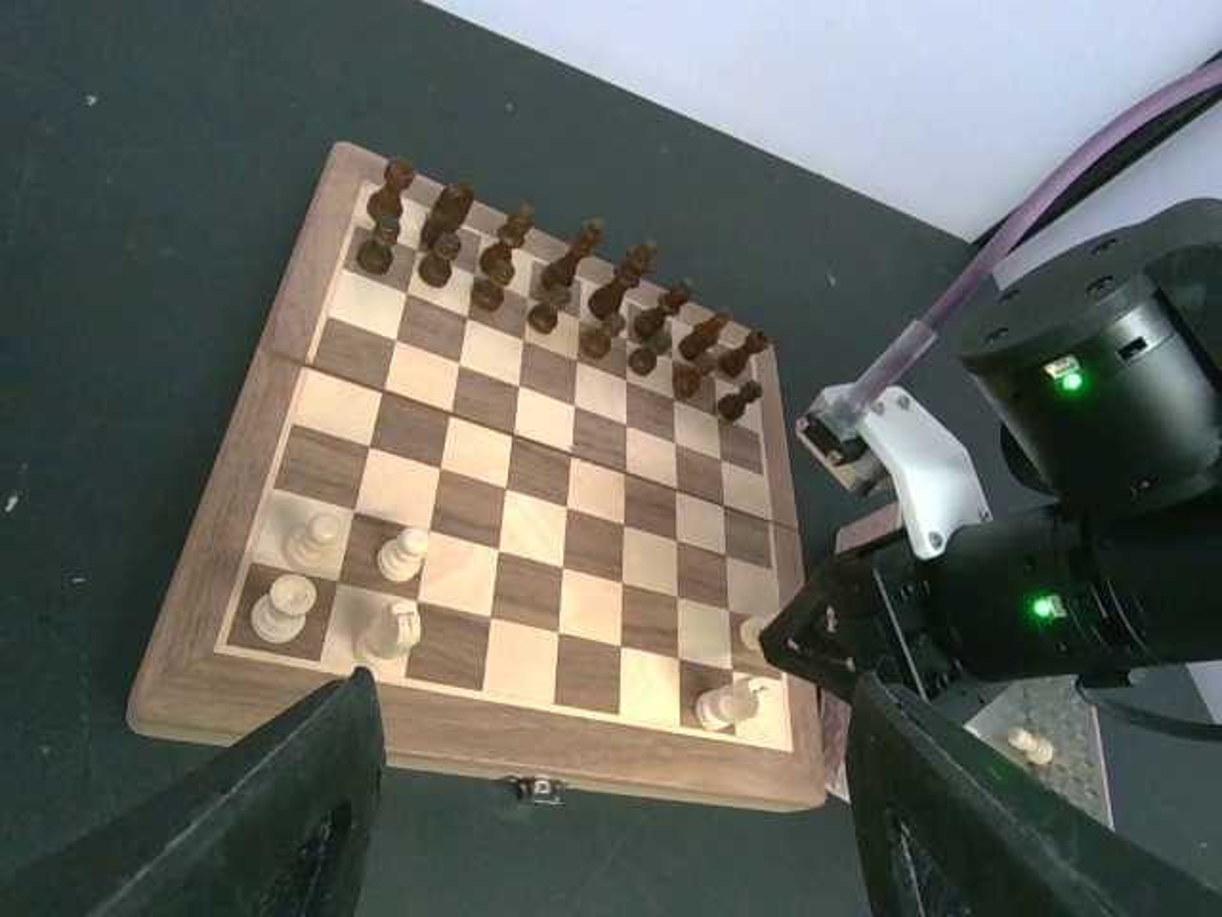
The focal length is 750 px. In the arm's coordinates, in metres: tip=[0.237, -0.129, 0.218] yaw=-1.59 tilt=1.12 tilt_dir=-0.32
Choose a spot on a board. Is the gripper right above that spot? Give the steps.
Board: at (613, 526)
Where the gripper would land: (286, 864)
Error right in the image ≈ 0.107 m
Error up in the image ≈ 0.147 m
Image right, in the arm's axes = (cos(yaw), sin(yaw)) = (cos(-1.59), sin(-1.59)) = (-0.019, -1.000)
Image up, in the arm's axes = (-sin(yaw), cos(yaw)) = (1.000, -0.019)
Move = error right × image right + error up × image up = 0.107 × (-0.019, -1.000) + 0.147 × (1.000, -0.019) = (0.145, -0.110) m
Goal = tip + move = (0.237, -0.129) + (0.145, -0.110) = (0.382, -0.239) m
Length of the move = √(0.145² + (-0.110)²) = 0.182 m
Lined up (within 0.02 m)? 0.182 ≥ 0.02, so no
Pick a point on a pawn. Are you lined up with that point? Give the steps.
Pawn: at (434, 272)
Where the gripper would land: (286, 864)
Error right in the image ≈ -0.001 m
Error up in the image ≈ 0.249 m
Image right, in the arm's axes = (cos(yaw), sin(yaw)) = (cos(-1.59), sin(-1.59)) = (-0.019, -1.000)
Image up, in the arm's axes = (-sin(yaw), cos(yaw)) = (1.000, -0.019)
Move = error right × image right + error up × image up = -0.001 × (-0.019, -1.000) + 0.249 × (1.000, -0.019) = (0.249, -0.004) m
Goal = tip + move = (0.237, -0.129) + (0.249, -0.004) = (0.486, -0.133) m
Length of the move = √(0.249² + (-0.004)²) = 0.249 m
Lined up (within 0.02 m)? 0.249 ≥ 0.02, so no
